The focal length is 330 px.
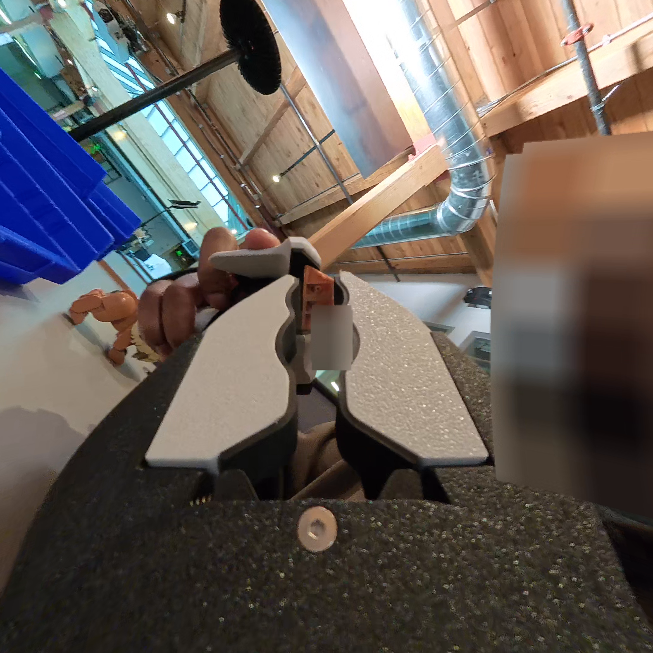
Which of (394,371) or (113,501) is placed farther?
(394,371)

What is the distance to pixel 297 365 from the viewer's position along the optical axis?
0.526ft

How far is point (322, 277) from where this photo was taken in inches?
5.71

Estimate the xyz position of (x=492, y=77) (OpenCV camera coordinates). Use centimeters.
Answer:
(115.1, -173.7, 220.2)

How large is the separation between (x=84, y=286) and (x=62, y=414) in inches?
18.19

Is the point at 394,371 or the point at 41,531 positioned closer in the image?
the point at 41,531

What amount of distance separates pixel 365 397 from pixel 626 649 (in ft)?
0.161

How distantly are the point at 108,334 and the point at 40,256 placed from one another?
231 millimetres

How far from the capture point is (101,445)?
0.067m

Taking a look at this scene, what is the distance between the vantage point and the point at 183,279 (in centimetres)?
21.7

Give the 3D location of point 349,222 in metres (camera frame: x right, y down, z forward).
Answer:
(0.137, -0.644, 1.992)

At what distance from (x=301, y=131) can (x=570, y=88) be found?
328.9 cm

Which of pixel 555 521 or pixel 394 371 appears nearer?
pixel 555 521

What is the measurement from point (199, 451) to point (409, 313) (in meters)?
0.070

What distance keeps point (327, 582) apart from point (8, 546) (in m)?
0.180

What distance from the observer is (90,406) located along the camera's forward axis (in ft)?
0.981

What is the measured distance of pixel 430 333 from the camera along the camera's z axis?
9.6 cm

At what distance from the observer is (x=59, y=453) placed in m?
0.219

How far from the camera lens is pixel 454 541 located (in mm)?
51

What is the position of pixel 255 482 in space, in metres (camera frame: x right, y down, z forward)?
(-0.016, 0.034, 0.075)

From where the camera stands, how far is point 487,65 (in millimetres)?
2179
